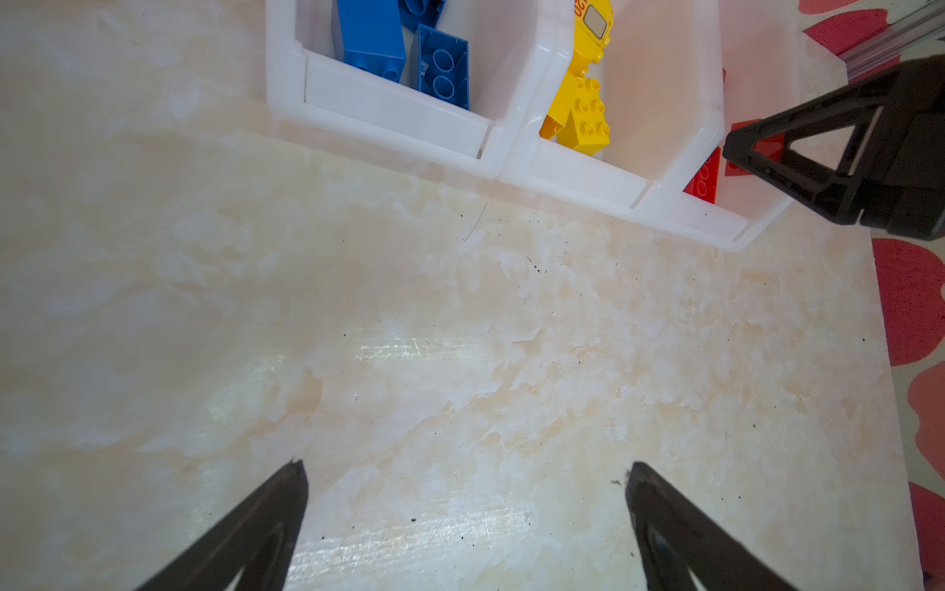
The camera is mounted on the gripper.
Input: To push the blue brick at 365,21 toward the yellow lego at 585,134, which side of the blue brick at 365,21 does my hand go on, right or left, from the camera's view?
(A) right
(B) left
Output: B
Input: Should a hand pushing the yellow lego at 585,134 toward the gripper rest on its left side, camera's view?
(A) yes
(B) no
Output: B
